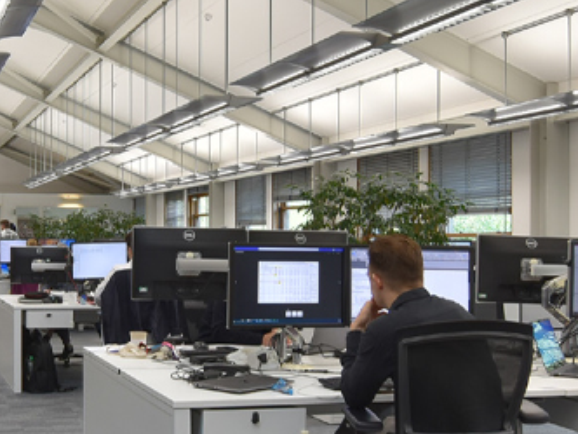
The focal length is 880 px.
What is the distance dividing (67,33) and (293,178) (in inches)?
244

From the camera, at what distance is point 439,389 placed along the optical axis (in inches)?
100

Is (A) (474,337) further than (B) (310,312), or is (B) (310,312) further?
(B) (310,312)

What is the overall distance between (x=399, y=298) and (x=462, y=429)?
50cm

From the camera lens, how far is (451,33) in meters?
10.4

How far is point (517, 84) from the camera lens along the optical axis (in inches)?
428

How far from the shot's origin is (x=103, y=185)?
1143 inches

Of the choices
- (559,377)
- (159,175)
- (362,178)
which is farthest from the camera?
(159,175)

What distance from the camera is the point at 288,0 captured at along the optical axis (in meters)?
10.4

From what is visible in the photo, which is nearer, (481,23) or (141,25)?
(481,23)

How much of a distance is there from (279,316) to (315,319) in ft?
0.55

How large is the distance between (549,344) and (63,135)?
69.1 feet

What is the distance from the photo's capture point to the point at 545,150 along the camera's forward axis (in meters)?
11.3

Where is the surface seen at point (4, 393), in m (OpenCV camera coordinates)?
(-2.27, 1.41, 7.06)

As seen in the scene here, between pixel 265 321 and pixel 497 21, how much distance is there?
7.09 metres

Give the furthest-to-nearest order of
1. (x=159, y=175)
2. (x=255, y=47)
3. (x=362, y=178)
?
(x=159, y=175) → (x=255, y=47) → (x=362, y=178)

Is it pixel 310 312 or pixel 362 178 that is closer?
pixel 310 312

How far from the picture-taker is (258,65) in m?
12.8

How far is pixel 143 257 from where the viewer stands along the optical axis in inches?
167

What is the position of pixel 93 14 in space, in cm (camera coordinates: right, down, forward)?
(-286, -295, 1316)

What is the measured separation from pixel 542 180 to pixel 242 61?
15.1 ft

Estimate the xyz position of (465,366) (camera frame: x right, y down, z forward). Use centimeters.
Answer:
(52, 44, 254)

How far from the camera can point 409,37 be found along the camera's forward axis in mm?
6253
